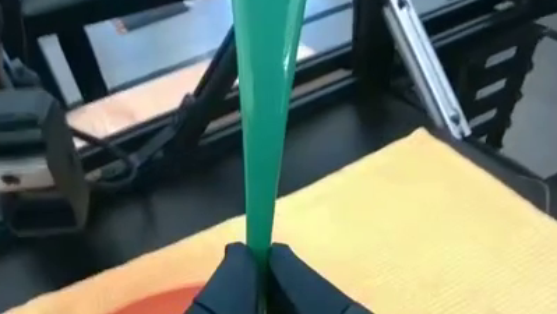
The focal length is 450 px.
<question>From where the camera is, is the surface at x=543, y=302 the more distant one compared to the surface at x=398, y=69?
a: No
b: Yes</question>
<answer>a</answer>
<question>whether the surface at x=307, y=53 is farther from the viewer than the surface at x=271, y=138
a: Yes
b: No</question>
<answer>a</answer>
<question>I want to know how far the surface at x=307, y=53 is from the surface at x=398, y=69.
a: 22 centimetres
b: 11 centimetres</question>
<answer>b</answer>
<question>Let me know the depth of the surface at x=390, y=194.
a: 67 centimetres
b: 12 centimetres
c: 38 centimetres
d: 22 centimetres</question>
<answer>c</answer>
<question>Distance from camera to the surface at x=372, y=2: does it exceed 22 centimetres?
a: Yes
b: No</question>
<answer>a</answer>
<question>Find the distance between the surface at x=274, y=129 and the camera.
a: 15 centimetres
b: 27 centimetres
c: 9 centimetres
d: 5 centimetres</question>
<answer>c</answer>
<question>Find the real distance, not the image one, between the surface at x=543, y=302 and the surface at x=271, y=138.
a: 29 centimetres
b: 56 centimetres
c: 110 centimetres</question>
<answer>a</answer>
